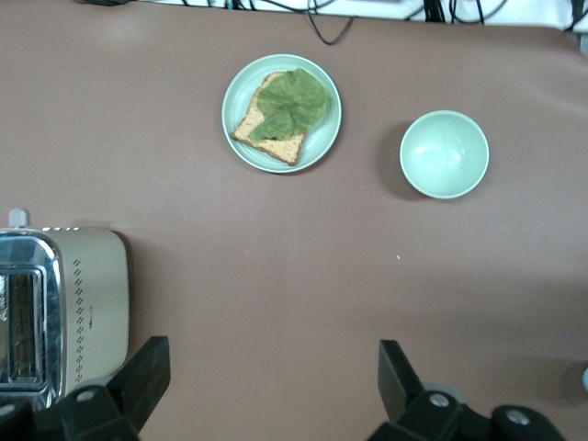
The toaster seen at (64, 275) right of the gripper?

no

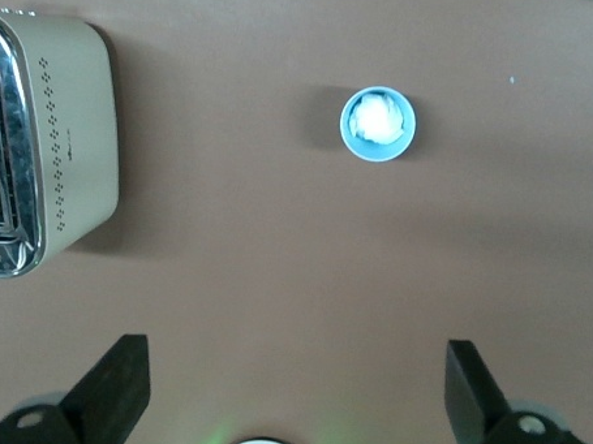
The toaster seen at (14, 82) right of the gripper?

no

